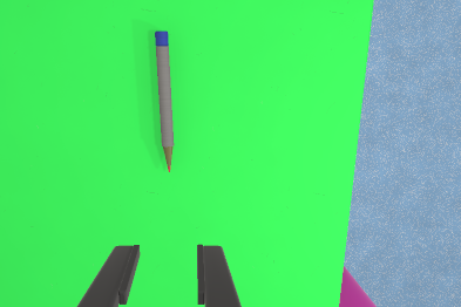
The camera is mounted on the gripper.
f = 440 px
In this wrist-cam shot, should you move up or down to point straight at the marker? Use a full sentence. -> To be aimed dead at the marker, I should move in my camera view up.
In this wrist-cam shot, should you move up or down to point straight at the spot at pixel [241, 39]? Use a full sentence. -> To be aimed dead at the spot at pixel [241, 39], I should move in my camera view up.
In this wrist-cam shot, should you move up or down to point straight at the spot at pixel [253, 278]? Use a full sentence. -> To be aimed dead at the spot at pixel [253, 278], I should move in my camera view down.
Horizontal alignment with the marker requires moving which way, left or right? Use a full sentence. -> The lateral correction needed for the marker is to the left.
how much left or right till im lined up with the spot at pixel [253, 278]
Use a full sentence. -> The side offset from the fingertips to the spot at pixel [253, 278] works out to 2.9 in right.
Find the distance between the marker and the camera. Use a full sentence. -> In camera coordinates, the marker has a depth of 16.2 in.
